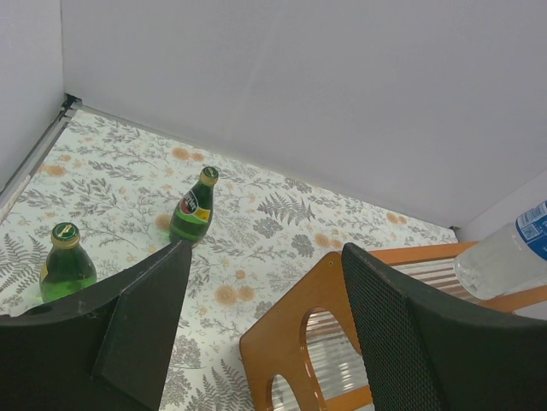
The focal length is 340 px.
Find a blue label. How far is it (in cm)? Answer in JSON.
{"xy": [531, 224], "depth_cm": 36.2}
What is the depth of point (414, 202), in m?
1.00
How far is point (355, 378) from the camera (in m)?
0.61
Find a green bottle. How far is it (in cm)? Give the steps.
Pixel: (192, 214)
Opposite edges: (180, 201), (212, 209)
Size in pixels = √((212 - 180)² + (209 - 201)²) = 33 px
True size ≈ 5.5 cm
Depth = focal length · true size / size in pixels = 340 · 5.5 / 33 = 56.7 cm
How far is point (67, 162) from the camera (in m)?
0.64
